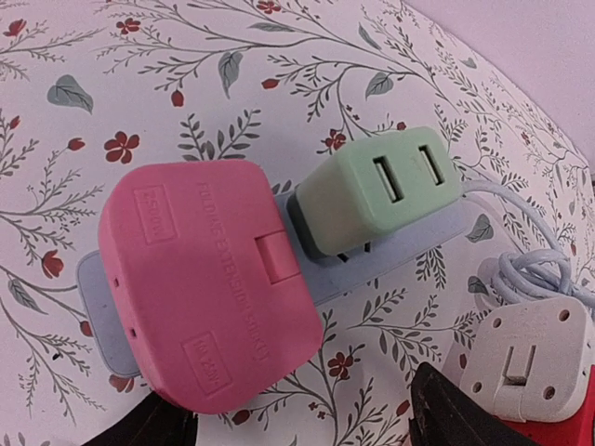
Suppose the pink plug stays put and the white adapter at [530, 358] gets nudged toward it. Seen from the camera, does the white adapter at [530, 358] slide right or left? left
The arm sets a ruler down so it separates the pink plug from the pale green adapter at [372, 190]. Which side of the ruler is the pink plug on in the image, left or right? left
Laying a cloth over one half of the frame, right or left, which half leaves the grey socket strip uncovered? left
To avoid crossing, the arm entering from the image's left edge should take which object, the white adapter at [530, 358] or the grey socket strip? the grey socket strip
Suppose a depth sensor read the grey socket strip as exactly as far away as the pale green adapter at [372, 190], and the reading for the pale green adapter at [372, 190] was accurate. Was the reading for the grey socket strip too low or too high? too low
